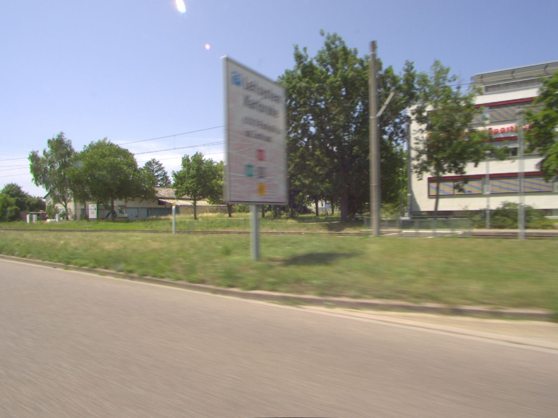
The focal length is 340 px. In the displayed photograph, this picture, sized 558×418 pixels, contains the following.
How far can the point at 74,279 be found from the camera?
825 cm

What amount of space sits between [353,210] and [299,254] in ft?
84.3

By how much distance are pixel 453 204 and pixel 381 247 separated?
1068 inches

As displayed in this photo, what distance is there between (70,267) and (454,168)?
23940 millimetres

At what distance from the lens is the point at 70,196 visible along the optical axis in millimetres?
52587

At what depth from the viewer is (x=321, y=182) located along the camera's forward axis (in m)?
27.7

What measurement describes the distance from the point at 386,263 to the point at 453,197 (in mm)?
28687

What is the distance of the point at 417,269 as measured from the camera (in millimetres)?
7100

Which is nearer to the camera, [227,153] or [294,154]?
[227,153]

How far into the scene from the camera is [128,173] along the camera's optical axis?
157ft

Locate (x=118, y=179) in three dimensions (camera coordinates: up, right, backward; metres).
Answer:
(4.17, -23.31, -50.83)

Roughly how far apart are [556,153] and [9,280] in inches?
1001

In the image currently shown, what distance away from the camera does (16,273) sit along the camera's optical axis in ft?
29.0

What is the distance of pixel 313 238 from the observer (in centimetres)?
1365

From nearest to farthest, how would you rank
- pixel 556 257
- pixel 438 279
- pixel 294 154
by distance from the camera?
1. pixel 438 279
2. pixel 556 257
3. pixel 294 154

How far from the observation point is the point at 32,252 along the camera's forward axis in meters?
11.8

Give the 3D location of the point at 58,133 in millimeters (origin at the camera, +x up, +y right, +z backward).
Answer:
(10294, -31317, -50146)

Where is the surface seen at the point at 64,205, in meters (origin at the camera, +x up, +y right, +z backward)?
(0.55, -38.33, -62.79)

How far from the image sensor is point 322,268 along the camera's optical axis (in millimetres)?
7283

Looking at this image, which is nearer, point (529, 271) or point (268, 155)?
point (529, 271)

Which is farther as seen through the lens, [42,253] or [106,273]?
[42,253]

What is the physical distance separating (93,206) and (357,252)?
5821 cm

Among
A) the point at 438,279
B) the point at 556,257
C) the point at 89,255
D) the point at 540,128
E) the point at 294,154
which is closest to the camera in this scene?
the point at 438,279
